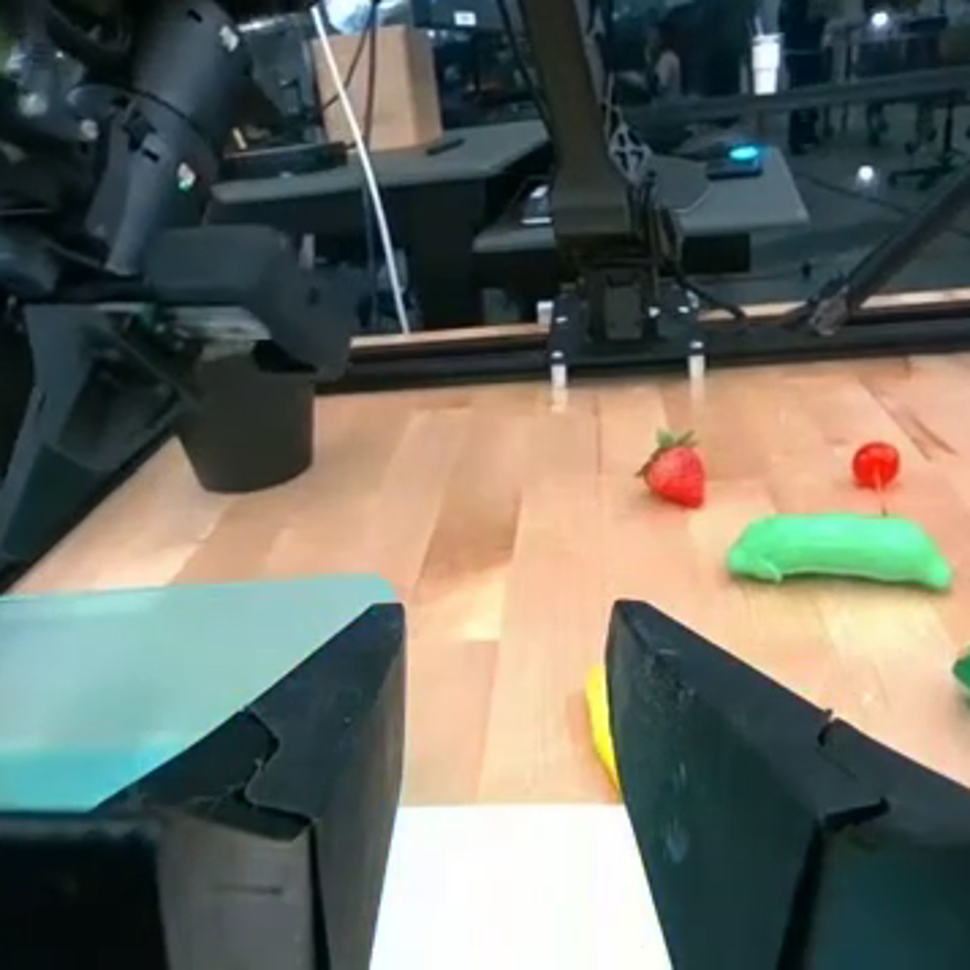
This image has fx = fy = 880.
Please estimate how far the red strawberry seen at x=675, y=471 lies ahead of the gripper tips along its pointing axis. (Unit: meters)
0.374m.
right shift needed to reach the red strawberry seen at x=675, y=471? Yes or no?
Yes.
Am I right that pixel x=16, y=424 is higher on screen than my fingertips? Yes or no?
Yes.
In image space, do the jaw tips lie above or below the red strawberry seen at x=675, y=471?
Below.
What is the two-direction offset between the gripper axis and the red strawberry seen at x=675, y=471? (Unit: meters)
Right 0.125m; down 0.104m.
